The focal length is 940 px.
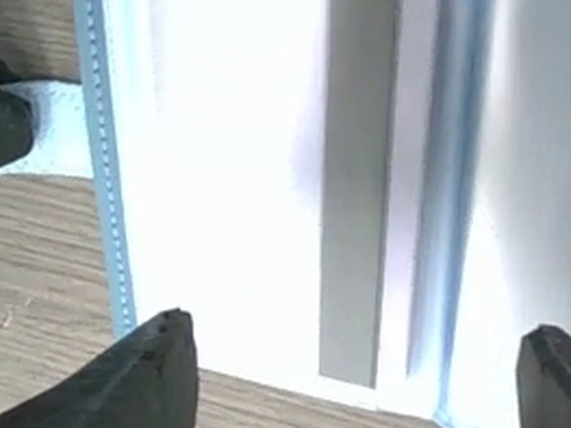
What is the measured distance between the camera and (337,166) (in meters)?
0.17

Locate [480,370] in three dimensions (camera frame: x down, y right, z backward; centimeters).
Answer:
(3.0, 3.8, -17.8)

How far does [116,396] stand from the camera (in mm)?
109

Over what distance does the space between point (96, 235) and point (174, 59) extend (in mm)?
62

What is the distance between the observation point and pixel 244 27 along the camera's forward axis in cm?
17.0

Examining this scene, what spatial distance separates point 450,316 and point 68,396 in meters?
0.09

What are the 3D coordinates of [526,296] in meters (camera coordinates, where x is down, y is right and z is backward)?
(0.014, 0.042, -0.161)

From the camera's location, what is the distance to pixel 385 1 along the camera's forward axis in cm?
15.6

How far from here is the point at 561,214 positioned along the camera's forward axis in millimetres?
149

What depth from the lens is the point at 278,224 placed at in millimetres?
183

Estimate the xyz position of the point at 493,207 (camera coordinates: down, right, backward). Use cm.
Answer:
(-0.1, 3.7, -16.3)

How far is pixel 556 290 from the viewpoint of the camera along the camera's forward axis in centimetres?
15.3

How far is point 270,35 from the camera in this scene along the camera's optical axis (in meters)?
0.17

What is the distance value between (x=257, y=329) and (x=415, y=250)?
4.2 cm

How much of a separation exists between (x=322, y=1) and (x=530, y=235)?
0.175ft

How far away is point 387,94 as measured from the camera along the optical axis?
16.3cm

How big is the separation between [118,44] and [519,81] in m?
0.08
